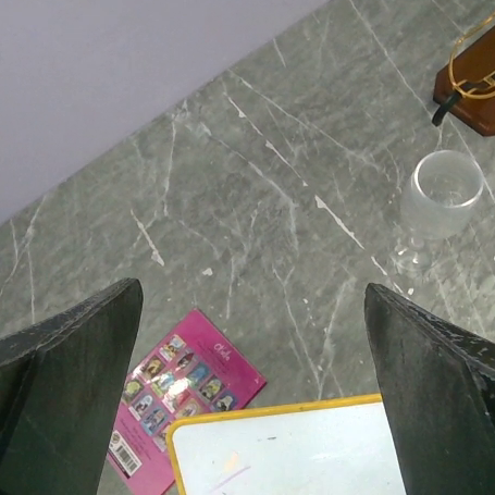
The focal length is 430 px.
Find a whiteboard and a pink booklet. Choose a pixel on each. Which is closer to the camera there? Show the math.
Whiteboard: at (328, 446), depth ≈ 37.0 cm
Pink booklet: at (195, 372), depth ≈ 52.3 cm
Comparison: 37.0 < 52.3
Answer: whiteboard
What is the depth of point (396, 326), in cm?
11.6
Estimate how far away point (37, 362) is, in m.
0.081
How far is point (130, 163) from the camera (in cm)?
65.8
